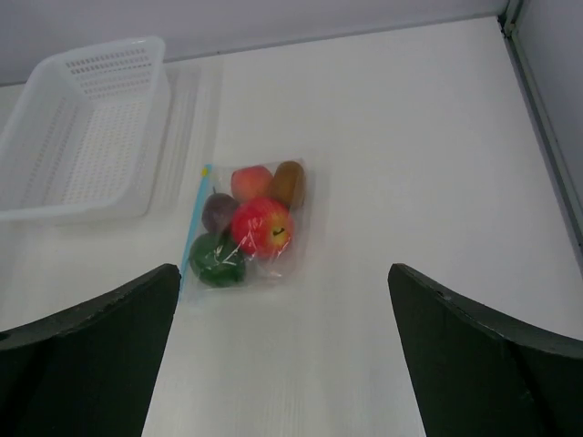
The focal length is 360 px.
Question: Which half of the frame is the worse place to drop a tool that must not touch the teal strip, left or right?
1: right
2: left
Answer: 2

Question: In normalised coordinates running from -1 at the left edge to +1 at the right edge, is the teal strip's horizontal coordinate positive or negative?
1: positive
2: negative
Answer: 2

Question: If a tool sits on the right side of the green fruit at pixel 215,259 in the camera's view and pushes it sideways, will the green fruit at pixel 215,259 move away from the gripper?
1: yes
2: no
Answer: 1

